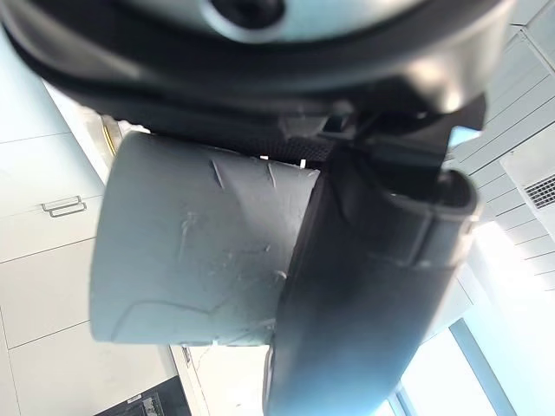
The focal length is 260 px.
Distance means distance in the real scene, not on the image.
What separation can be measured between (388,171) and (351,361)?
4.7 cm

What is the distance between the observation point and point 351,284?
0.193ft

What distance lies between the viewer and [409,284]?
5.7 cm

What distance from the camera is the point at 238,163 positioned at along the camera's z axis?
82 mm

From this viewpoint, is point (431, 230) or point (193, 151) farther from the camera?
point (193, 151)

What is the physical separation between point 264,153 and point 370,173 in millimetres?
39

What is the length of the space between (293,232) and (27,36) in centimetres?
6.9

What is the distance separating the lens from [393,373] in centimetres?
6.7

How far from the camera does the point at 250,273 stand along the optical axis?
7.8cm

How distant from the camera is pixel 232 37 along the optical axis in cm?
4.5

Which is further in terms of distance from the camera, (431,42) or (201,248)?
(201,248)

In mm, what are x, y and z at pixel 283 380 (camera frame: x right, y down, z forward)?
(-1, 45, 73)

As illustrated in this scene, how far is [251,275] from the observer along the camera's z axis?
0.08m

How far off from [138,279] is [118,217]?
0.02m

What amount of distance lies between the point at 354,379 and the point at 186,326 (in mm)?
47

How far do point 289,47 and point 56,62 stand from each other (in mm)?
42

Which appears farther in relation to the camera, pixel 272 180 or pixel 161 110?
pixel 272 180

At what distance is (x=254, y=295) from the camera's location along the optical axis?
0.08 m

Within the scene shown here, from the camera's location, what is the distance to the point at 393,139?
54 millimetres

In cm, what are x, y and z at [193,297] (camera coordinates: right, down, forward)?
(-2.6, 2.2, 7.4)

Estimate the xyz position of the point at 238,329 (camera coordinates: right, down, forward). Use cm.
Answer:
(-1.5, 3.3, 7.7)
